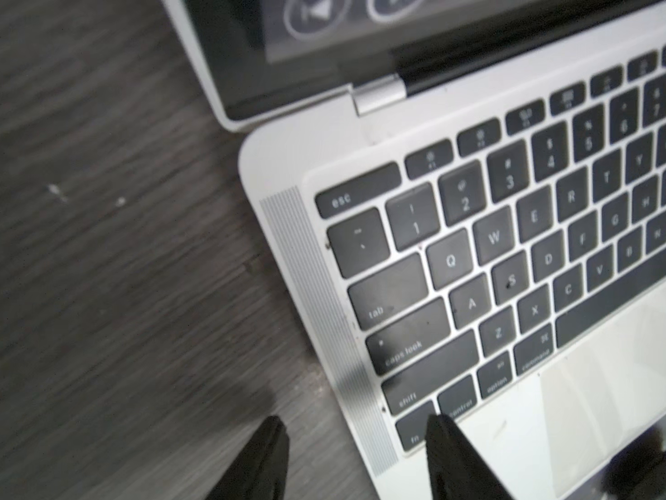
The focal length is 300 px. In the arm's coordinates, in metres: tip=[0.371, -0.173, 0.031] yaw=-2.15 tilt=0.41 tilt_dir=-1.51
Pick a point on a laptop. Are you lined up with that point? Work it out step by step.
Laptop: pixel (508, 169)
Where the gripper would land: (342, 413)
Gap right in the image: about 0.059 m
Gap up in the image: about 0.076 m
Image right, in the arm's axes = (cos(yaw), sin(yaw)) = (cos(-2.15), sin(-2.15)) = (-0.547, -0.837)
Image up, in the arm's axes = (-sin(yaw), cos(yaw)) = (0.837, -0.547)
Move = gap right * image right + gap up * image up = 0.059 * (-0.547, -0.837) + 0.076 * (0.837, -0.547) = (0.031, -0.091) m
Goal = tip + move = (0.371, -0.173) + (0.031, -0.091) = (0.402, -0.264) m
Distance to move = sqrt(0.031^2 + (-0.091)^2) = 0.096 m
Lined up (within 0.02 m)? 0.096 >= 0.02, so no
